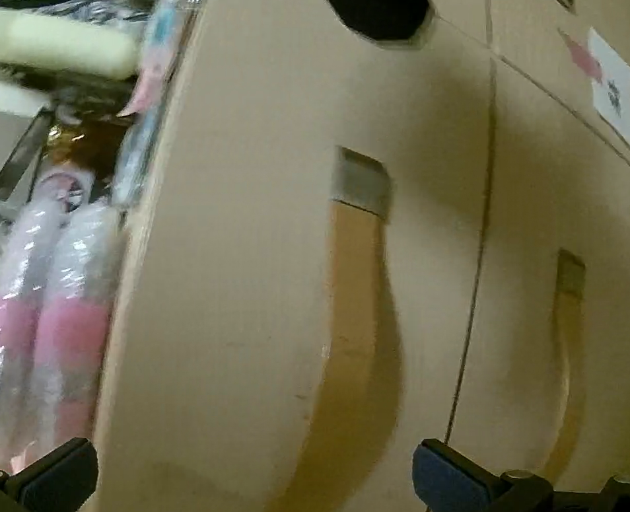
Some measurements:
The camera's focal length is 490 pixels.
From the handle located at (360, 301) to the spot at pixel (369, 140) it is 3 inches.
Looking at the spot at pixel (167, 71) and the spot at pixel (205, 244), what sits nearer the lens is the spot at pixel (205, 244).
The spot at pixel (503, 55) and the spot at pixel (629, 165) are 6 inches apart.
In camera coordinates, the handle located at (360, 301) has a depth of 8 inches.
